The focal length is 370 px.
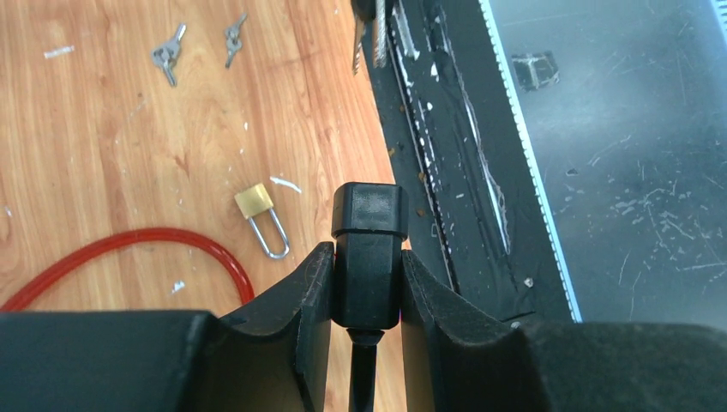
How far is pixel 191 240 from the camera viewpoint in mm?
337

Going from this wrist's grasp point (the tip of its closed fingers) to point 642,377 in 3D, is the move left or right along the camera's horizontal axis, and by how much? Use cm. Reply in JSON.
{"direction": "right", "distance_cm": 2.4}

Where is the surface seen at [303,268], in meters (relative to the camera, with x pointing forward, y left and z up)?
(0.116, 0.021, -0.018)

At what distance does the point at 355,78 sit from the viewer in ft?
1.315

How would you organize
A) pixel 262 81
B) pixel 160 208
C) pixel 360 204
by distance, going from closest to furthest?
pixel 360 204 < pixel 160 208 < pixel 262 81

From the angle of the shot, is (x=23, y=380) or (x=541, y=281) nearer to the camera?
(x=23, y=380)

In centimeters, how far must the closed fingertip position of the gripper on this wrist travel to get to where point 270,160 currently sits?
25.2

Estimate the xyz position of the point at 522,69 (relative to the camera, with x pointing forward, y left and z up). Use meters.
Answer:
(0.436, -0.181, 0.167)

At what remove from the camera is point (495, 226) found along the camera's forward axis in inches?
15.78

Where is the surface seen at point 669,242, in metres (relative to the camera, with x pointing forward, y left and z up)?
(0.435, -0.357, -0.039)

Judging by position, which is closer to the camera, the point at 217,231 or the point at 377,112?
the point at 217,231

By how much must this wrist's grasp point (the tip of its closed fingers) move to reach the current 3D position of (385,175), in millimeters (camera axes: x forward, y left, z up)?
(240, -17, 54)

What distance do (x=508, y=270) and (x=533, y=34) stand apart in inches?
11.31

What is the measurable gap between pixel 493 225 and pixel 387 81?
196 mm

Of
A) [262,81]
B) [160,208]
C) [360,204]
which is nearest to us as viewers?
[360,204]

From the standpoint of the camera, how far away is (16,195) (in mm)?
327

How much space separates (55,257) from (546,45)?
56.4cm

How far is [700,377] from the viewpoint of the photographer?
0.031 m

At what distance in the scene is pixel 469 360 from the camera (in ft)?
0.156

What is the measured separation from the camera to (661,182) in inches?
17.53

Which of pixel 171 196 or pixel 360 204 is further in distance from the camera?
pixel 171 196

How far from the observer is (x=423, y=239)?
390 mm

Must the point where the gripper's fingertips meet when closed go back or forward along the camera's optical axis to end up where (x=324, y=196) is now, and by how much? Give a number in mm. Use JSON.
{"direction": "forward", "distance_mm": 226}

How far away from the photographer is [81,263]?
319 millimetres

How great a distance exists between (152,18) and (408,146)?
0.962 ft

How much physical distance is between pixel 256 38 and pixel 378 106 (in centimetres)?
14.6

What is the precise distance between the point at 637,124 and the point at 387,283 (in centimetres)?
48.4
